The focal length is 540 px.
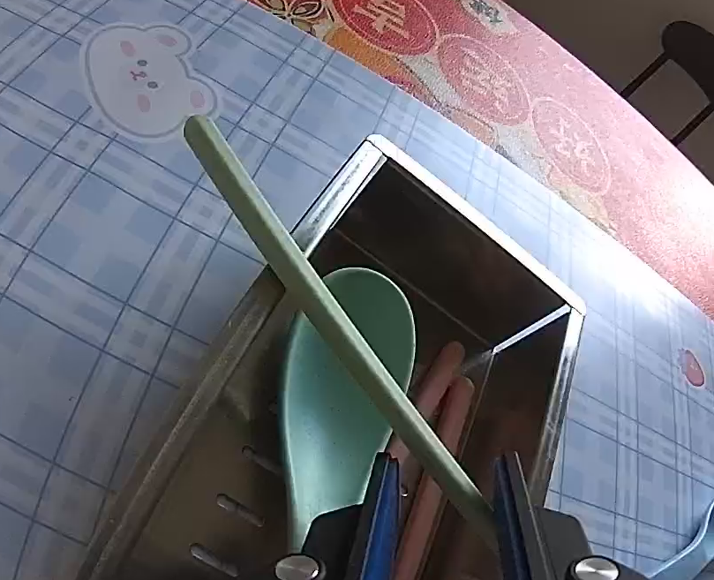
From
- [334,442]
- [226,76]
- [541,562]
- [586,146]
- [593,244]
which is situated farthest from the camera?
[586,146]

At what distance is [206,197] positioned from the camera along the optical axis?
179 millimetres

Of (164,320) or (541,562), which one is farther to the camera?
(164,320)

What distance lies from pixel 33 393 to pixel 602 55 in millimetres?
1216

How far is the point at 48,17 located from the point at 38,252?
0.11 m

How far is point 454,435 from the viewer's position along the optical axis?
17.2 centimetres

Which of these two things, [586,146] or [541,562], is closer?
[541,562]

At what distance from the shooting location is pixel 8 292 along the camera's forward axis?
0.13 meters

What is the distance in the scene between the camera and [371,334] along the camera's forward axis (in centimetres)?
15.6

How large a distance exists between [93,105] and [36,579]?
0.498 ft

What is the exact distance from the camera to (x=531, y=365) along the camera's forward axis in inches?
6.91

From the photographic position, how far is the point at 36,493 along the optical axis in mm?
114

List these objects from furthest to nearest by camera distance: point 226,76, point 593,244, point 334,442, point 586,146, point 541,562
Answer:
point 586,146 > point 593,244 > point 226,76 > point 334,442 > point 541,562

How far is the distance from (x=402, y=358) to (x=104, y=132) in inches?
5.02

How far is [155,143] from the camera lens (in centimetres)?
17.8

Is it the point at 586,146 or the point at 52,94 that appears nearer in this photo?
the point at 52,94

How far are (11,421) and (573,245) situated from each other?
259 millimetres

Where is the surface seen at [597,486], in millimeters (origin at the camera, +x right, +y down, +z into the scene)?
(99, 82, 200)

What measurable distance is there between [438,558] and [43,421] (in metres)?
0.12

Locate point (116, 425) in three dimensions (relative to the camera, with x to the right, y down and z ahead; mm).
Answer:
(-65, 35, 133)

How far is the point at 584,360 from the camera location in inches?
9.13

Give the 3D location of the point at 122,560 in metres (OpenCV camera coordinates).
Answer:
(-0.046, 0.048, 0.085)

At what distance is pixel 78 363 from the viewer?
0.444 feet
